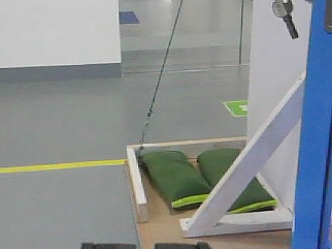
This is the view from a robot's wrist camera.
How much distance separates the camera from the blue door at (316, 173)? Approximately 75.7cm
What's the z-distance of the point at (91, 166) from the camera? Approximately 231.9cm
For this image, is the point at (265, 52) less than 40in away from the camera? No
